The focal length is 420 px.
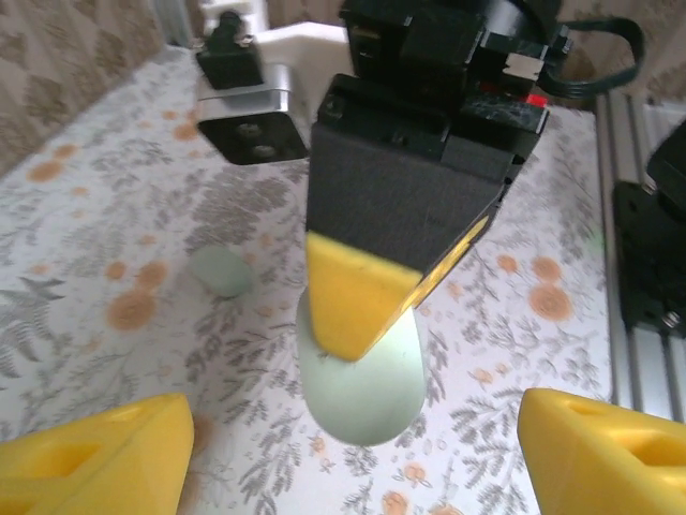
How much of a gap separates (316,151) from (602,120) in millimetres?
602

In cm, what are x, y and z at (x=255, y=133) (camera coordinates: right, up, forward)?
(-3.8, 5.2, 17.3)

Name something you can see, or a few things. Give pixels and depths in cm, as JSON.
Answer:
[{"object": "small earbud", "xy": [222, 270], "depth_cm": 41.9}]

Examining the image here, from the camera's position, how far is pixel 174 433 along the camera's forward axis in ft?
0.281

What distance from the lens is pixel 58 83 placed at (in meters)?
0.595

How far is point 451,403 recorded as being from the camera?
340mm

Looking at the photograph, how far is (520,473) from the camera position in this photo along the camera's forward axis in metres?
0.307

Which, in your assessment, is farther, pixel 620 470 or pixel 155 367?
pixel 155 367

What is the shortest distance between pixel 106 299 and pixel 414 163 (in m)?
0.388

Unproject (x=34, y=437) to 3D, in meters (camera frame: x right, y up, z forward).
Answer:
(-0.053, -0.030, 0.070)

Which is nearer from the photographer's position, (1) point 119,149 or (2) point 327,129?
(2) point 327,129

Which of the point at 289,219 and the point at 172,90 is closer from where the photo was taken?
the point at 289,219

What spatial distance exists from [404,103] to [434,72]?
0.61 inches

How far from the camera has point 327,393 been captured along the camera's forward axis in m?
0.131

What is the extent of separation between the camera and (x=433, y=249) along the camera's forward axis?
4.43 inches

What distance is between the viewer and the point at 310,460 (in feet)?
1.031

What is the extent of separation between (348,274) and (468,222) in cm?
3.6

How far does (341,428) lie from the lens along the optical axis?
129mm
